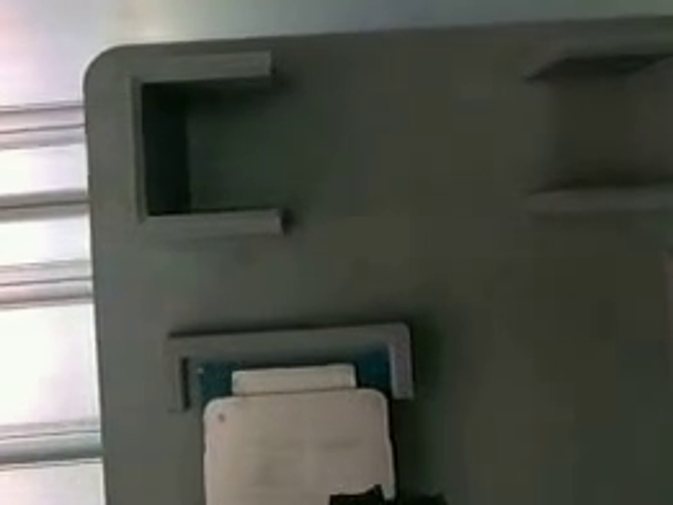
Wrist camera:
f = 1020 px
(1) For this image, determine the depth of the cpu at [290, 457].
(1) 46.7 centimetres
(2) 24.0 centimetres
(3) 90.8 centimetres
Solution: 2
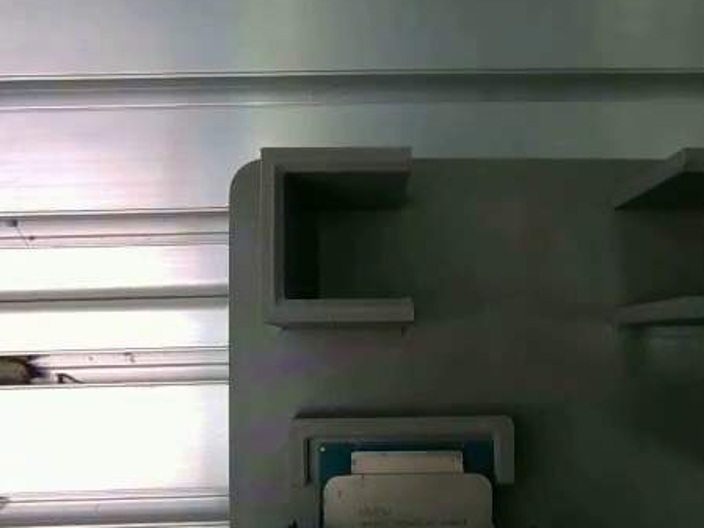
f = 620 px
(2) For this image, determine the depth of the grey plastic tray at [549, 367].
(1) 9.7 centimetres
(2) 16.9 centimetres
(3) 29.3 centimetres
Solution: 2
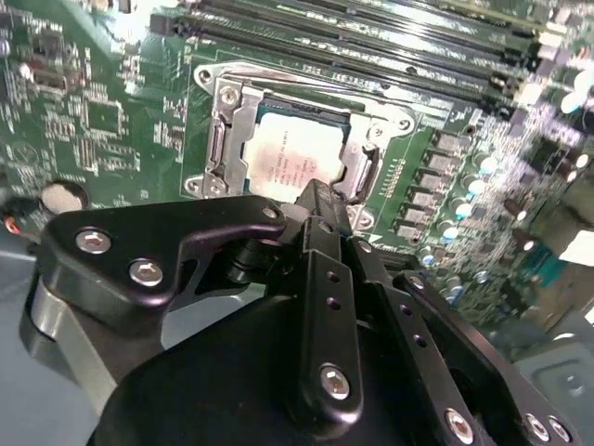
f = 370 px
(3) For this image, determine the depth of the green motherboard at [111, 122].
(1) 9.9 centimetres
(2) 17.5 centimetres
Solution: 2
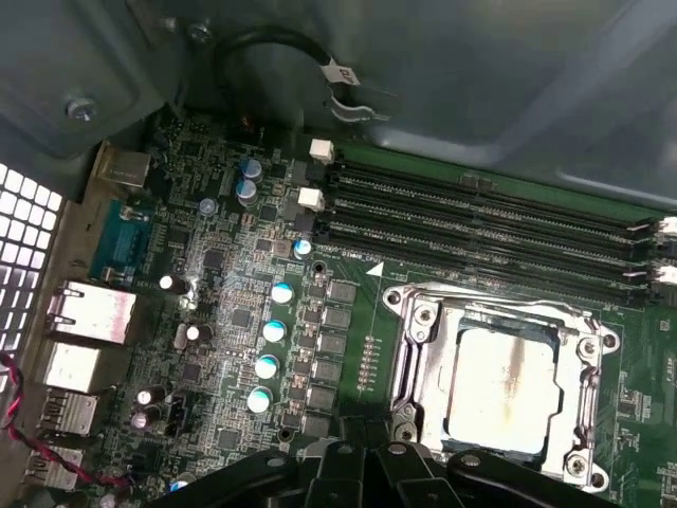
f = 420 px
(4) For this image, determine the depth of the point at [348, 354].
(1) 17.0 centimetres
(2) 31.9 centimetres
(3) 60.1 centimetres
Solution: 1
